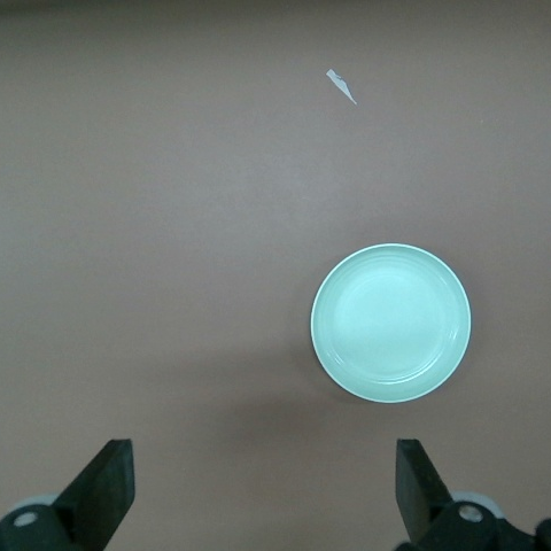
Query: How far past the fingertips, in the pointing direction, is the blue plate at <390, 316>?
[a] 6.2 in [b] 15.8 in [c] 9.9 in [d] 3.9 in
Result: [b]
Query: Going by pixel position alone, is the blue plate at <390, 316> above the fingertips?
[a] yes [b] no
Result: [a]
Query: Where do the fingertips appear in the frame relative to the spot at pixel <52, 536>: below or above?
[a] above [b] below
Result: [a]
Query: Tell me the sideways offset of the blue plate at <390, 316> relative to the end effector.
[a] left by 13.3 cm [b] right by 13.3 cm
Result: [b]
